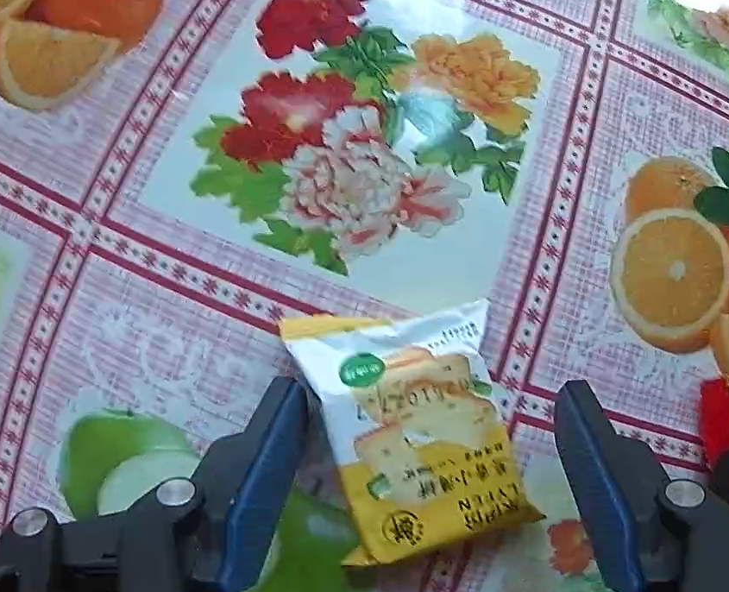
Between pixel (704, 48) and pixel (297, 496), the one closer to the camera is pixel (297, 496).
Measured point to point, pixel (137, 123) and pixel (693, 425) are 18 centimeters apart.
The photo places pixel (137, 123) at a depth of 14 centimeters.
Pixel (693, 425) lies at roughly 13 centimeters from the camera.
Seen from the camera, pixel (447, 340) lies at a depth of 13 centimeters.
In the real scene, pixel (133, 48) and pixel (297, 496) are separated by 13 centimeters, point to point.
The camera sees pixel (133, 48) at a depth of 14 centimeters.
